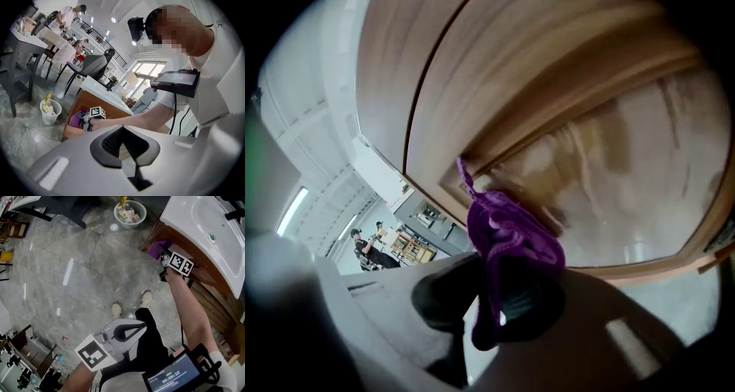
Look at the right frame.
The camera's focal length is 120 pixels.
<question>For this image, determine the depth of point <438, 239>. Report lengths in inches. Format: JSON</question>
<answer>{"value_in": 29.4}</answer>
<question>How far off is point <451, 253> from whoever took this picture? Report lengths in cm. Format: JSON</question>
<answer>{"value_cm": 77.0}</answer>
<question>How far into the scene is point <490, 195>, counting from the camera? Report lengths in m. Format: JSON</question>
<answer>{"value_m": 0.103}</answer>
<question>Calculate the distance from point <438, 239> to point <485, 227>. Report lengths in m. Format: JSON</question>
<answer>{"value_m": 0.787}</answer>
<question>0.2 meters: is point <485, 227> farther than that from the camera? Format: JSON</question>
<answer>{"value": false}</answer>
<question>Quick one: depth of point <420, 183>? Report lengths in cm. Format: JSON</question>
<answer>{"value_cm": 12.7}</answer>
